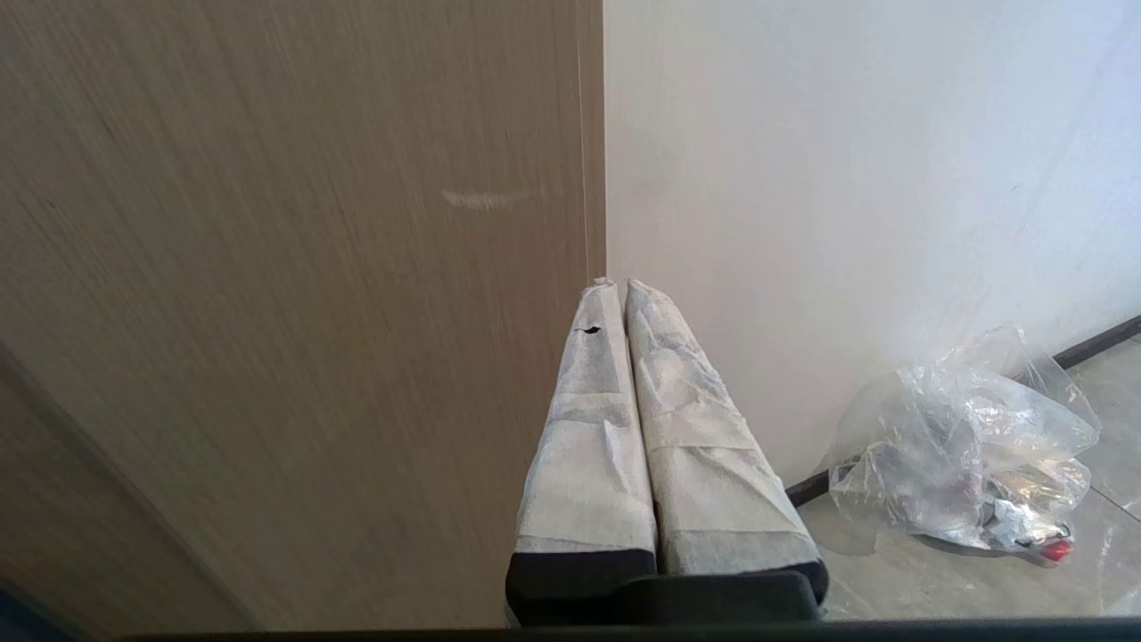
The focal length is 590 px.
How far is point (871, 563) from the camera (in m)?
0.81
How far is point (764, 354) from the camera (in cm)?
63.5
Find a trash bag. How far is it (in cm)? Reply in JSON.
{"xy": [964, 431], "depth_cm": 70.1}
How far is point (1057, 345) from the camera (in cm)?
103.0
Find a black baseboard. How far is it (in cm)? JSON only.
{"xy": [809, 489], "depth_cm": 88.6}
